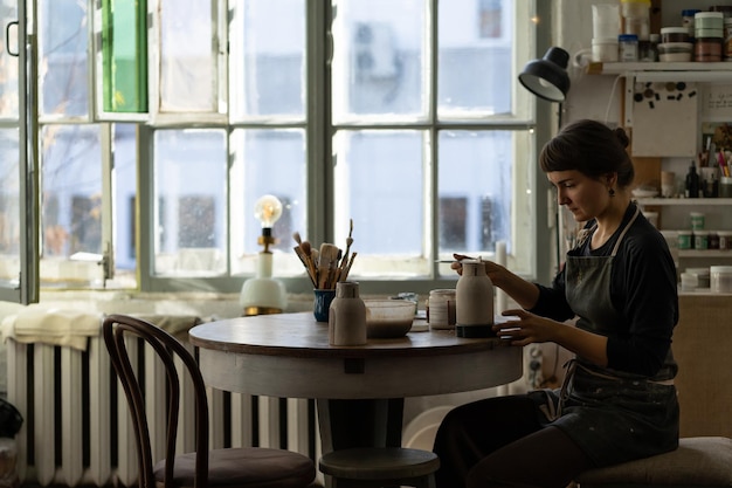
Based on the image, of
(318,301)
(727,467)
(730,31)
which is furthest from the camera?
(730,31)

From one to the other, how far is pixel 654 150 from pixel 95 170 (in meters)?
2.23

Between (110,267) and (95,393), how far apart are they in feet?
2.02

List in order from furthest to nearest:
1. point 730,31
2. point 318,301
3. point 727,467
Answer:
point 730,31
point 318,301
point 727,467

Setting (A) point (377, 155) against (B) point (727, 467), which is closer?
(B) point (727, 467)

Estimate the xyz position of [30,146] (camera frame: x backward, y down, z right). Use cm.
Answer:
(-622, -35, -122)

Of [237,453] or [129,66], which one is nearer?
[237,453]

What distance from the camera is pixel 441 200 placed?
269 inches

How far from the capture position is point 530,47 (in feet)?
22.2

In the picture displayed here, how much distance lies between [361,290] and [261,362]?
2827 millimetres

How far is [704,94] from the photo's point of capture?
663cm

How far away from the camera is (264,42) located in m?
6.85

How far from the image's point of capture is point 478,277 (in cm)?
414

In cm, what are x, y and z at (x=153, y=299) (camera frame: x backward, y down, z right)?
(-686, 22, -85)

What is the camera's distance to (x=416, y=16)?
6780 millimetres

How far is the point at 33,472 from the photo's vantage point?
22.0 ft

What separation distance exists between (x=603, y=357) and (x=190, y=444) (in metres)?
2.81

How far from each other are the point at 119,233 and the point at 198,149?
0.47m

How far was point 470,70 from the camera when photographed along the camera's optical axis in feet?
22.3

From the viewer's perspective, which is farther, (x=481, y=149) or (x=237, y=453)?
(x=481, y=149)

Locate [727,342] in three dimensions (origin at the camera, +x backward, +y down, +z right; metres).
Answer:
(-5.91, 0.34, 1.25)

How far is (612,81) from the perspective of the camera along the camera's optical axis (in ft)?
21.8

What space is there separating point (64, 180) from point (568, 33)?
82.8 inches
